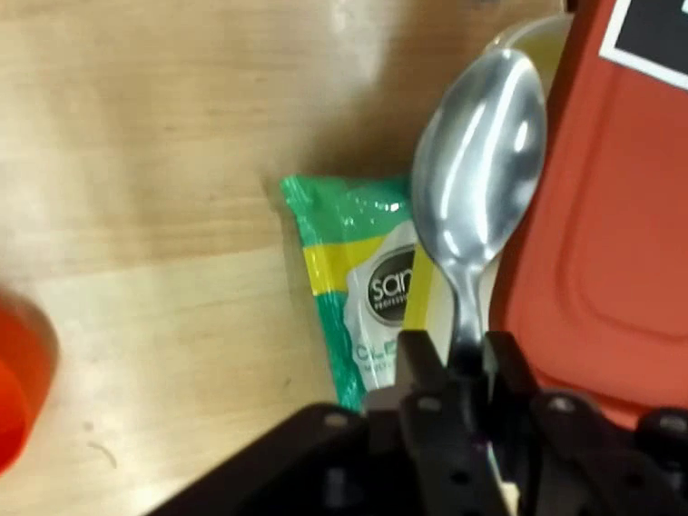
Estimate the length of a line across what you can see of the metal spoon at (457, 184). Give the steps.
True size: about 3.0 cm
Endpoints: (412, 168), (526, 209)
Size in the image = sqrt((526 - 412)^2 + (209 - 168)^2) = 121 px
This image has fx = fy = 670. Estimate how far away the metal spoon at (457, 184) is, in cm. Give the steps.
Distance = focal length * true size / size in the image = 670 * 3.0 / 121 = 16.6 cm
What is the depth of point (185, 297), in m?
0.312
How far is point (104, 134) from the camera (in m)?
0.289
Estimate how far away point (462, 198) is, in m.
0.156
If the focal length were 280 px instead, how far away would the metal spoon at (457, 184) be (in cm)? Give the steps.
Distance = focal length * true size / size in the image = 280 * 3.0 / 121 = 6.9 cm
